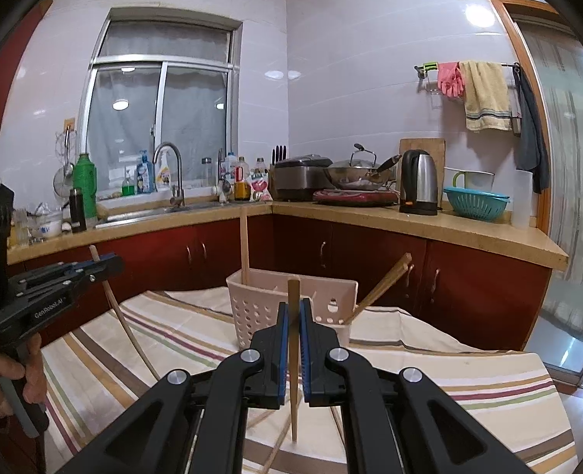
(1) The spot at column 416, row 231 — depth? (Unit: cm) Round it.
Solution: Around 59 centimetres.
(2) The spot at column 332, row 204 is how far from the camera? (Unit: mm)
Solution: Depth: 995 millimetres.
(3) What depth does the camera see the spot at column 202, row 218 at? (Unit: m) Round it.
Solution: Approximately 0.90 metres.
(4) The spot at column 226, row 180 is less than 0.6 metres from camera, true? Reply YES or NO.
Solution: NO
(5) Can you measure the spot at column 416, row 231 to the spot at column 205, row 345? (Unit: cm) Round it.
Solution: Somewhere around 59 centimetres.
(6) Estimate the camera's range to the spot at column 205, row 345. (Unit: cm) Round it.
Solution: Depth: 40 centimetres.
